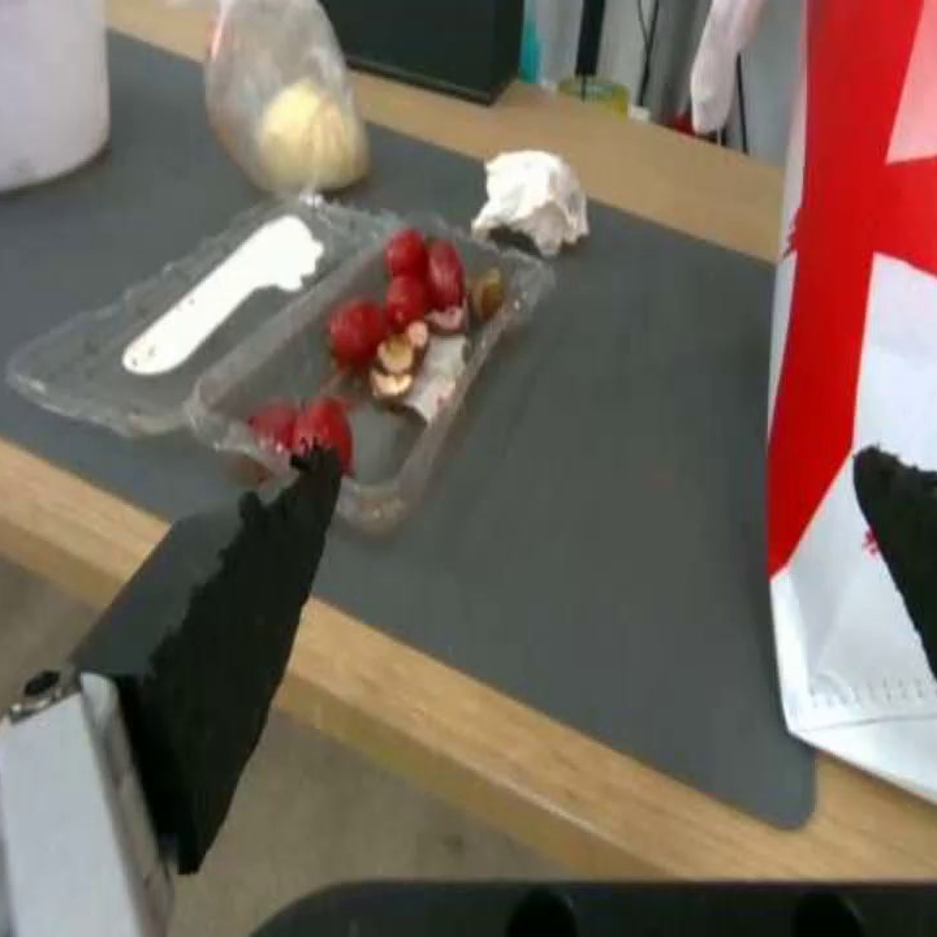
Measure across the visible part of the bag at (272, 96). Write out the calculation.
True size ≈ 9.7 cm
Opposite edges: (208, 115), (348, 74)
Apparent size = √((348 - 208)² + (115 - 74)²) = 146 px
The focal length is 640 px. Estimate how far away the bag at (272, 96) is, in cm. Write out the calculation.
Distance from the camera = focal length × true size / apparent size = 640 × 9.7 / 146 = 42.5 cm
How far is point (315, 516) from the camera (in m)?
0.108
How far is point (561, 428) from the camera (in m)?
0.339
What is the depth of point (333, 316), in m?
0.318
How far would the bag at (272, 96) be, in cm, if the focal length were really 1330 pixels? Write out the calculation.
Distance from the camera = focal length × true size / apparent size = 1330 × 9.7 / 146 = 88.4 cm
